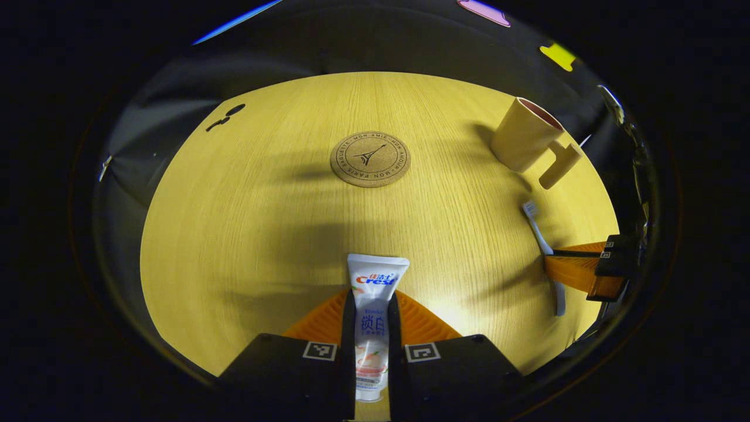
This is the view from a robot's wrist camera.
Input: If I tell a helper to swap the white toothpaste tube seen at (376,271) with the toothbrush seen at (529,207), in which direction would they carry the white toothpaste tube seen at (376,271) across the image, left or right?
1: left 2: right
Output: 2
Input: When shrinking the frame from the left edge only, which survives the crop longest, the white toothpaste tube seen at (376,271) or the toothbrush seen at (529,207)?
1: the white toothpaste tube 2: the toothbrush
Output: 2
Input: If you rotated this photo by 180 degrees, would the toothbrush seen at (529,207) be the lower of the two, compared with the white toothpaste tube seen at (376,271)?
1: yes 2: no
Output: 1
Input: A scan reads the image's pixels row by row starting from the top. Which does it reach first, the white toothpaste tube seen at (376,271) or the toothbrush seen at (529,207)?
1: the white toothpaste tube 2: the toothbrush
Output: 2
